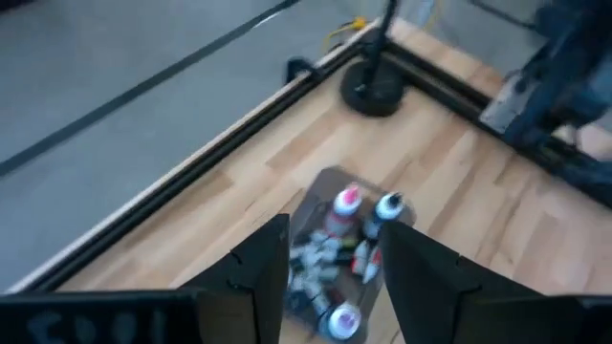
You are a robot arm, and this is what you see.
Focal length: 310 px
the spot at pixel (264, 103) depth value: 54.3 cm
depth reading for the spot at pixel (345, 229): 43.1 cm
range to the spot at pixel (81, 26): 180.3 cm
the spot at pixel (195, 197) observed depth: 45.3 cm
